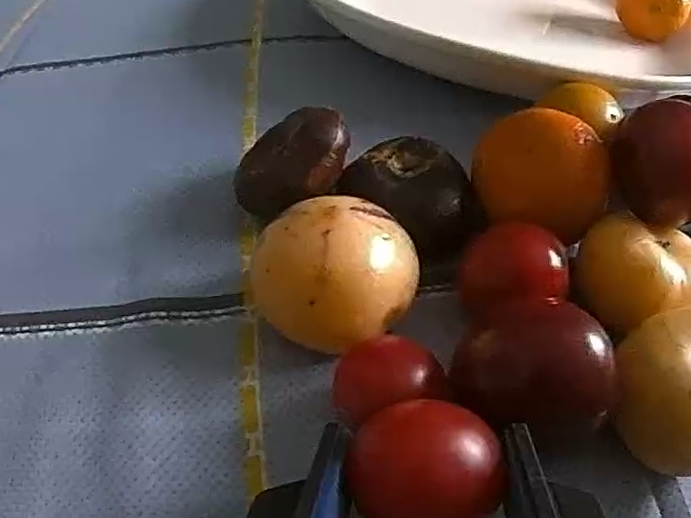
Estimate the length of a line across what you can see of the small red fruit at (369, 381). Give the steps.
Real size ≈ 2.6 cm
Opposite edges: (331, 395), (437, 358)
Size in pixels = √((437 − 331)² + (395 − 358)²) = 112 px
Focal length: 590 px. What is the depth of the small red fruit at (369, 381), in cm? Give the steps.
Depth = focal length × real size / size in pixels = 590 × 2.6 / 112 = 13.7 cm
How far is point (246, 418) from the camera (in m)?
0.145
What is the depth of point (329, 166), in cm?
17.6
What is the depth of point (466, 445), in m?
0.107
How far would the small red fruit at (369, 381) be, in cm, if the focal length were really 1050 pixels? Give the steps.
Depth = focal length × real size / size in pixels = 1050 × 2.6 / 112 = 24.4 cm
